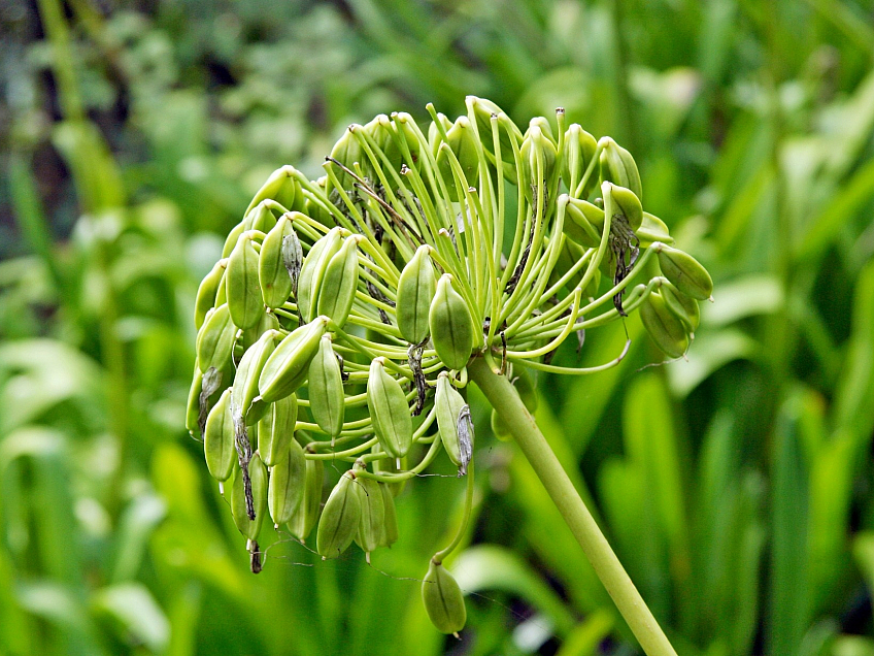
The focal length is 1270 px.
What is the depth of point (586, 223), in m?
0.376
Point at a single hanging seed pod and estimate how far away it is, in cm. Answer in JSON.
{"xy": [415, 296], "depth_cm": 34.7}
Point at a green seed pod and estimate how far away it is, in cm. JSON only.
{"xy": [389, 411], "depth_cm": 34.6}
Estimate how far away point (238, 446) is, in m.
0.357
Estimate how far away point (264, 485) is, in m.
0.373
